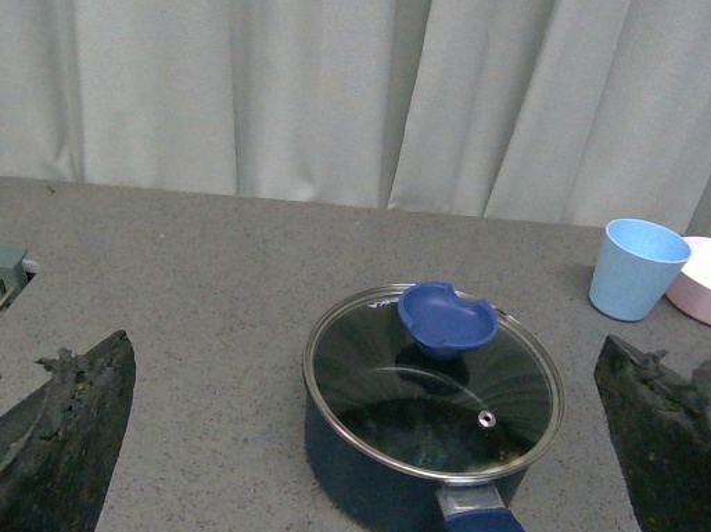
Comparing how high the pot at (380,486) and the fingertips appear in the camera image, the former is lower.
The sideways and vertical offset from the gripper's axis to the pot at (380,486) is 1.2 inches right and 8.4 inches down.
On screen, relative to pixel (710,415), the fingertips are higher.
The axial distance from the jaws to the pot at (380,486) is 5.1 inches.
